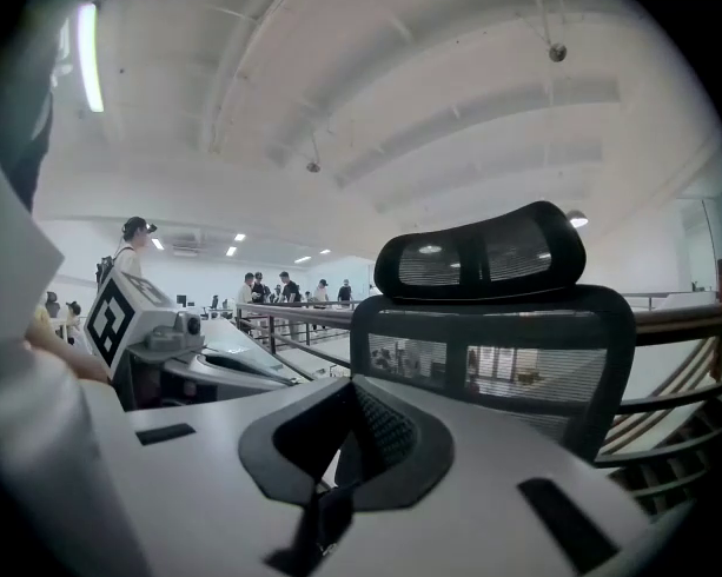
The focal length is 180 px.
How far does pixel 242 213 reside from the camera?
101.26 inches

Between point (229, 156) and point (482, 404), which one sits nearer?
point (482, 404)

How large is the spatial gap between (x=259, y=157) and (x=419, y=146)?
2870 millimetres

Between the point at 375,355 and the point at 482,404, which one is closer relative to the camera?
the point at 482,404

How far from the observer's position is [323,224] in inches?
144.31

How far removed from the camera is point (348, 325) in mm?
710

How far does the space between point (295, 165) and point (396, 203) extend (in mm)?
2611

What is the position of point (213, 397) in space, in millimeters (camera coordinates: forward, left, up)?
(89, 101, -75)

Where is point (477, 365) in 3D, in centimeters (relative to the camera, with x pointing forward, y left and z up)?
(25.9, -20.0, -13.1)

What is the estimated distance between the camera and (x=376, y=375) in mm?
387

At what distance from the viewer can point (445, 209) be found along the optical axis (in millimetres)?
4220

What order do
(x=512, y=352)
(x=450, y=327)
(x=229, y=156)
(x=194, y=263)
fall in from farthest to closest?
(x=194, y=263)
(x=229, y=156)
(x=450, y=327)
(x=512, y=352)

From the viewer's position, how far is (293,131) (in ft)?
6.96

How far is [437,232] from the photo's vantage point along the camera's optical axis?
0.37 meters

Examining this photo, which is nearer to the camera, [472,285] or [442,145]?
[472,285]

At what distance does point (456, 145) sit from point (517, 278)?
3.69 metres

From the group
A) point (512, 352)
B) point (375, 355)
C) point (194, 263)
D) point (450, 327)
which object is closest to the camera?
point (512, 352)

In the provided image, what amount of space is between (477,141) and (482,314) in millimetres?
3765

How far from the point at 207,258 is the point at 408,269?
23.523 feet

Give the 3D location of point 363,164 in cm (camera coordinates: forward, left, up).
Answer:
(314.1, -5.7, 248.9)

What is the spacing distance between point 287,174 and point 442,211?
151.11 inches

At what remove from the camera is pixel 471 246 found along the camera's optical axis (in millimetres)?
305

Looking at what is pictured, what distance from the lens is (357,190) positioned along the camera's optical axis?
3.94 meters
